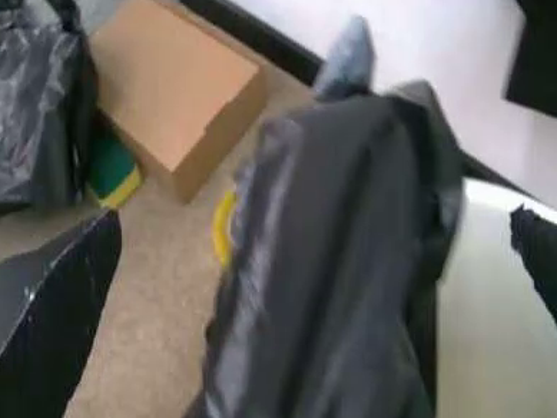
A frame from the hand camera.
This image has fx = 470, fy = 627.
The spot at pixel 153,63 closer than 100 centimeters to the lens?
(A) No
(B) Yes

(B) Yes

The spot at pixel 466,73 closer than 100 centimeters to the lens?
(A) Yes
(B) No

(A) Yes

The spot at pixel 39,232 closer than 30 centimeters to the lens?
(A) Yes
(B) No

(B) No

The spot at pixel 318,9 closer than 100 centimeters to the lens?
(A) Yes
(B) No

(A) Yes

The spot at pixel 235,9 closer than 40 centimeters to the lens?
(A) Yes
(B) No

(B) No

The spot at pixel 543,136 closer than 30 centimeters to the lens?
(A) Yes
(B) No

(B) No

